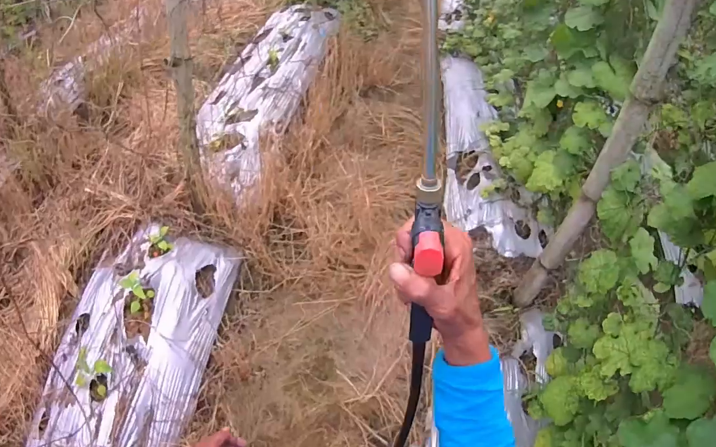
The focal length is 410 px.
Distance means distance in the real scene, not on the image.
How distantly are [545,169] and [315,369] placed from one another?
116.3cm

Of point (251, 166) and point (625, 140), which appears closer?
point (625, 140)

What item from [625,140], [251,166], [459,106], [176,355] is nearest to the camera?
[625,140]

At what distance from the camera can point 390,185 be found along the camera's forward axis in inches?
83.72

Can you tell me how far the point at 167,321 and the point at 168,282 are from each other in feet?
0.514

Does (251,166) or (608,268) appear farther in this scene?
(251,166)

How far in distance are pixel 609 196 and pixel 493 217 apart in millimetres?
783

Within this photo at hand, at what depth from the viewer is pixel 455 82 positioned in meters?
2.693

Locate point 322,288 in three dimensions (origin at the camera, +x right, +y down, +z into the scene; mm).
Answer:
(-147, 273, 1674)

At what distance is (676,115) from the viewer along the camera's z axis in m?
2.504

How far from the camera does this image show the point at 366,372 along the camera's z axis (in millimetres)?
1511

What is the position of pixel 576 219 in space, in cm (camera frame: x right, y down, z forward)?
(80.4, 0.3, 133.3)

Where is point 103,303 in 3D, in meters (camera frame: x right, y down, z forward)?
(-0.981, 0.338, 1.323)

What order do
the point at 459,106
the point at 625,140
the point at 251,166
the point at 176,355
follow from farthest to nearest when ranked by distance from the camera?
1. the point at 459,106
2. the point at 251,166
3. the point at 176,355
4. the point at 625,140

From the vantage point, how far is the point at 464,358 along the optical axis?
0.372 metres

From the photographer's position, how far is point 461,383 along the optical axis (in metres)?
0.378

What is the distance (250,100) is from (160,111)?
0.544 metres

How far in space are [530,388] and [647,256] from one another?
65.6 cm

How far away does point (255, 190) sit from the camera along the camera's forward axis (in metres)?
1.735

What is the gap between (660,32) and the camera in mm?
817

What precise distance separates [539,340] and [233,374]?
1.213 metres

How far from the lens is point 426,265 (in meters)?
0.296

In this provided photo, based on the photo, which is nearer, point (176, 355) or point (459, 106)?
point (176, 355)
